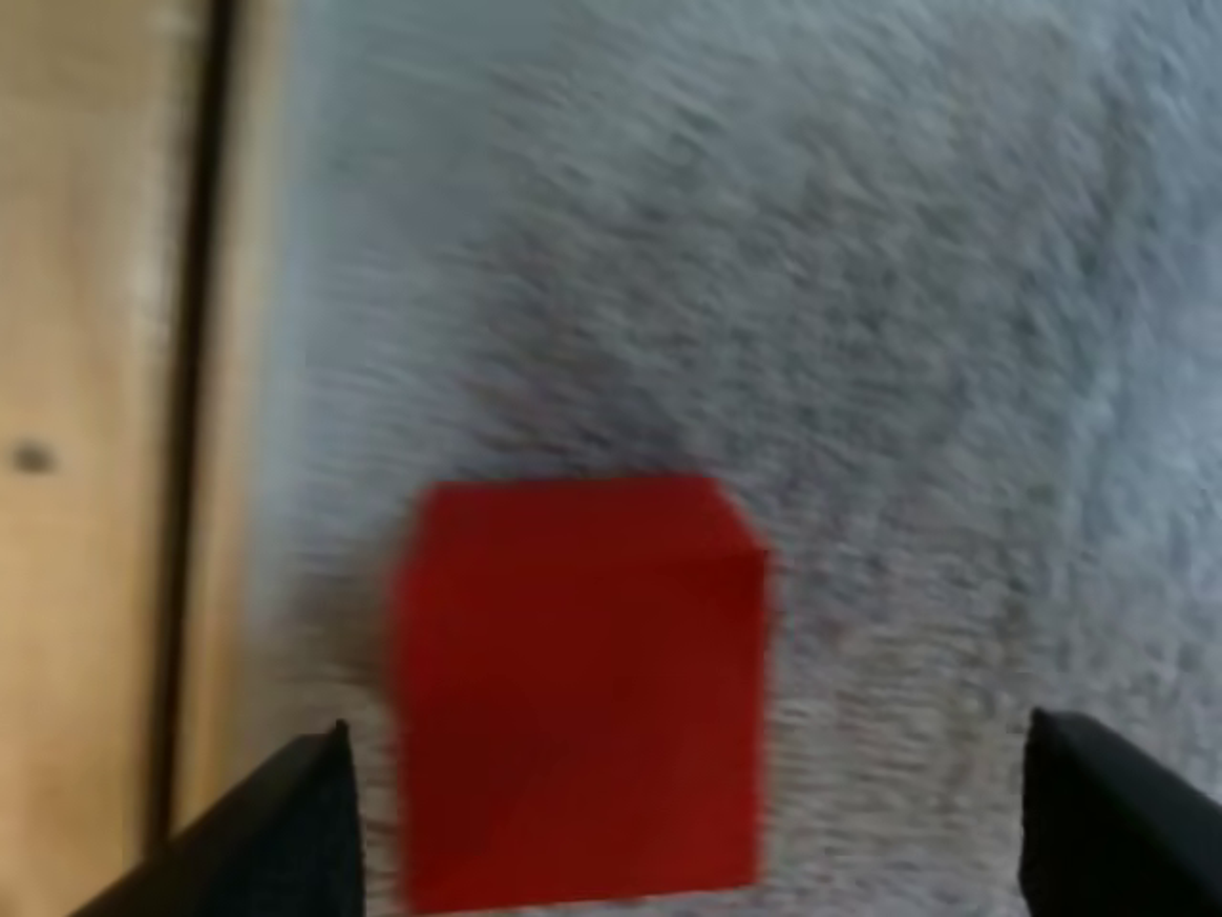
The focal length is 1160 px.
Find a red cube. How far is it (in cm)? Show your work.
Location: (583, 640)
Endpoints: (397, 699), (764, 686)
Size in pixels = √((764 − 397)² + (699 − 686)²) = 367 px
Real size ≈ 3.9 cm
Depth = focal length × real size ÷ size in pixels = 1160 × 3.9 ÷ 367 = 12.3 cm
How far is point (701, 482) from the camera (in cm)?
15.5
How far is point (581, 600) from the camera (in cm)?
12.0
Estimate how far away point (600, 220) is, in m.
0.151
